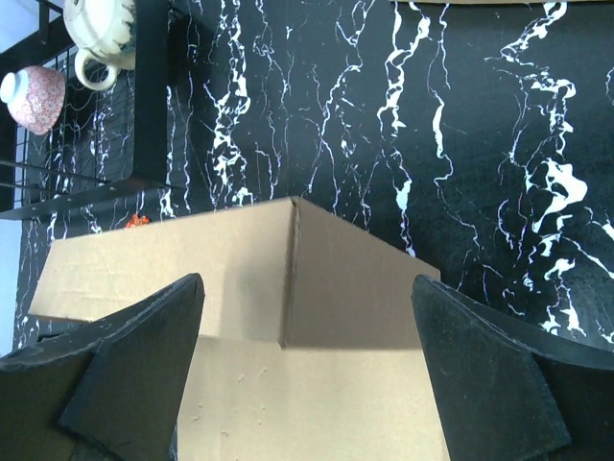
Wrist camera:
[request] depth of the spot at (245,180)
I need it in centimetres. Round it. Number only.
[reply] 44
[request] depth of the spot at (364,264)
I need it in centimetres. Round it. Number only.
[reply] 20
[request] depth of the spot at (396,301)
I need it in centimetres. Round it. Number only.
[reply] 24
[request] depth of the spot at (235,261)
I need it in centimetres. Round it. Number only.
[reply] 17
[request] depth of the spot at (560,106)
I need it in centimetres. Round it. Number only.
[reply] 29
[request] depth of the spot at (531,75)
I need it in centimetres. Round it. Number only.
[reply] 30
